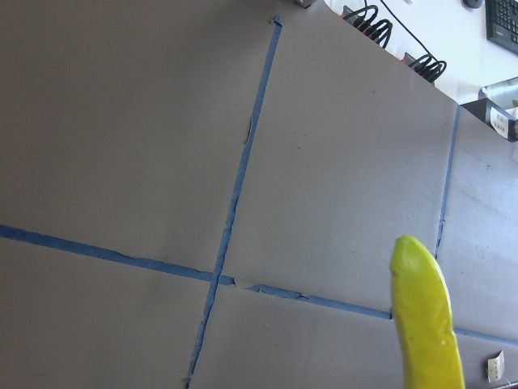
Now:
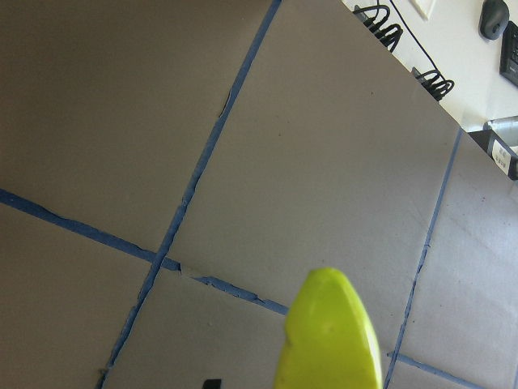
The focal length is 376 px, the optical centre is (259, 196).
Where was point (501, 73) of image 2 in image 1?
[488, 39]
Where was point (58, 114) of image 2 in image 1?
[115, 170]
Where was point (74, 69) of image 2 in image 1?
[120, 128]
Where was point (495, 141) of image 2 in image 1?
[492, 108]
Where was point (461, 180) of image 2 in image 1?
[465, 154]
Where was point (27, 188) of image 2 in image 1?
[101, 239]
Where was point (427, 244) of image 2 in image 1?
[442, 219]
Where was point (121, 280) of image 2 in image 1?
[189, 301]
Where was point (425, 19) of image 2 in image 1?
[410, 3]
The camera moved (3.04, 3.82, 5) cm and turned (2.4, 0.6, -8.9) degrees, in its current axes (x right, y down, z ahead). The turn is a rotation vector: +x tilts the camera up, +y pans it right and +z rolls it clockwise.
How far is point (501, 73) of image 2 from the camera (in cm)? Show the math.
Match in image 1: (488, 39)
Lens distortion: small
Corrected for the turn = (488, 39) rotated by (-2.4, -0.6, 8.9) degrees = (499, 94)
Shift in y = 94 − 73 = 21 px
Pixels from centre = 94 − 196 = -102 px
Depth = (focal length × move down − pixels from centre × move ahead) ÷ shift = (376 × 3.82 − (-102) × 5) ÷ 21 = (1436.32 − (-510)) ÷ 21 = 1946.32 ÷ 21 = 92.7 cm
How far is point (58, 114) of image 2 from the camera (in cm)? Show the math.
Match in image 1: (115, 170)
Lens distortion: small
Corrected for the turn = (115, 170) rotated by (-2.4, -0.6, 8.9) degrees = (116, 163)
Shift in x = 116 − 58 = 58 px
Pixels from centre = 116 − 259 = -143 px
Depth = (focal length × move right − pixels from centre × move ahead) ÷ shift = (376 × 3.04 − (-143) × 5) ÷ 58 = (1143.04 − (-715)) ÷ 58 = 1858.04 ÷ 58 = 32.0 cm
